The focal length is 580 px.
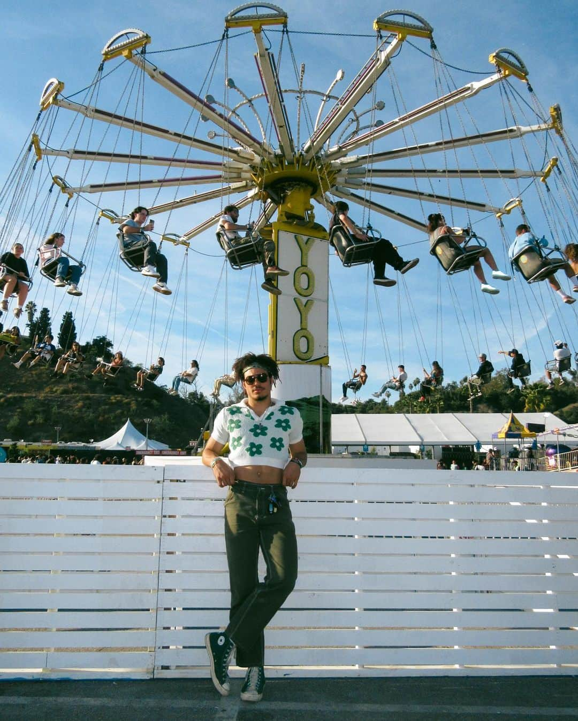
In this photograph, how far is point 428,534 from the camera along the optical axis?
4.24m

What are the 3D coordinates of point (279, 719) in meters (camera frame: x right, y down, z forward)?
(-0.05, 1.97, 3.20)

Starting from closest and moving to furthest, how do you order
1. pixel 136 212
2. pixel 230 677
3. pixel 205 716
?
1. pixel 205 716
2. pixel 230 677
3. pixel 136 212

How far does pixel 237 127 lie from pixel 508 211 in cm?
896

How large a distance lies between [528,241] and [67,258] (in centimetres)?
879

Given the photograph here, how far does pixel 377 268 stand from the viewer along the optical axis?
1189 cm

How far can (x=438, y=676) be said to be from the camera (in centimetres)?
393

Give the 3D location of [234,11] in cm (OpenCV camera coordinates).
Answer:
(-112, -713, 1188)

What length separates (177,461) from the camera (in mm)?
12109

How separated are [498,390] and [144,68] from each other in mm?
73808

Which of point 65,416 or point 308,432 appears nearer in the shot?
point 308,432

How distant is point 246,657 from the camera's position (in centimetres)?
358

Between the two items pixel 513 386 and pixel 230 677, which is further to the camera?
pixel 513 386

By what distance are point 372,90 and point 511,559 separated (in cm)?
1241

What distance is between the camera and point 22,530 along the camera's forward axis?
4027 mm

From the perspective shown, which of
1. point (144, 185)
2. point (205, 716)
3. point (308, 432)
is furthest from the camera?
point (144, 185)

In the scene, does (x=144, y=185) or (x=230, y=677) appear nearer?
(x=230, y=677)

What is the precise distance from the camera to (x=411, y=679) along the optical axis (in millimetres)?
3869

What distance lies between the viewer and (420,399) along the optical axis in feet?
57.9

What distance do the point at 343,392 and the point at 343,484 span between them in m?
13.7

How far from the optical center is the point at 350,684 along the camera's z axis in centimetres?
378

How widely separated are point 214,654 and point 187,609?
506 mm

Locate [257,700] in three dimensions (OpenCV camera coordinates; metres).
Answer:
(-0.19, 2.01, 3.45)
